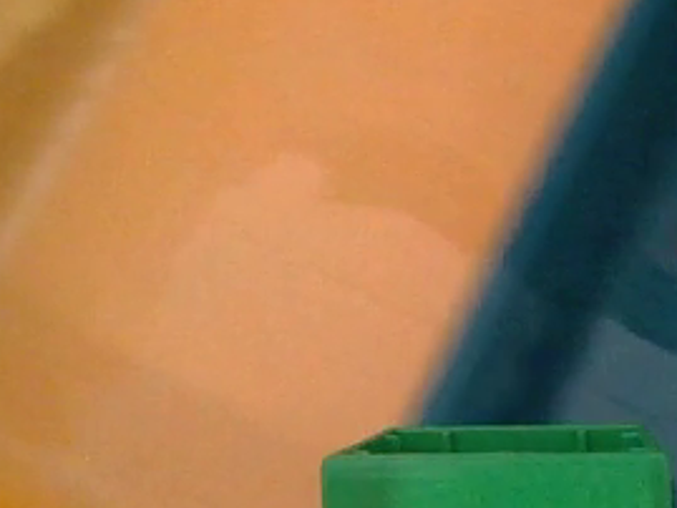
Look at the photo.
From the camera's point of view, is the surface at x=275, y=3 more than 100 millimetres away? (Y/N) Y
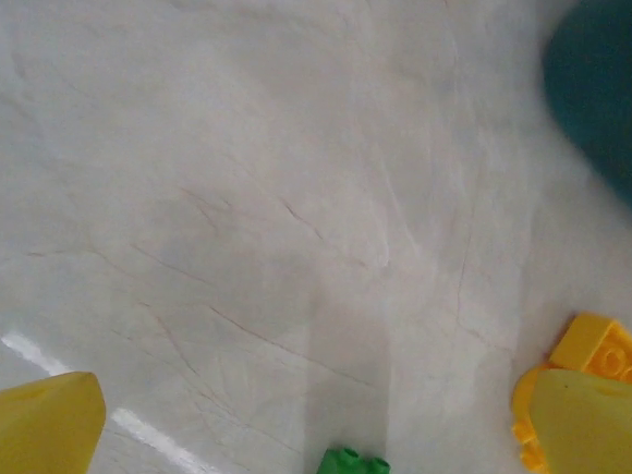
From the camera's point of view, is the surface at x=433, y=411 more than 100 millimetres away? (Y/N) Y
